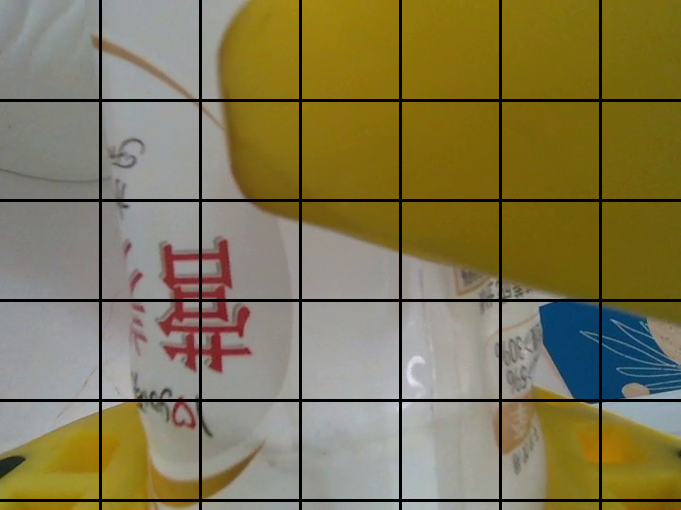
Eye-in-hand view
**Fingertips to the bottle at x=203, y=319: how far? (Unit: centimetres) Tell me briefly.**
The fingertips are 4.9 centimeters from the bottle at x=203, y=319.

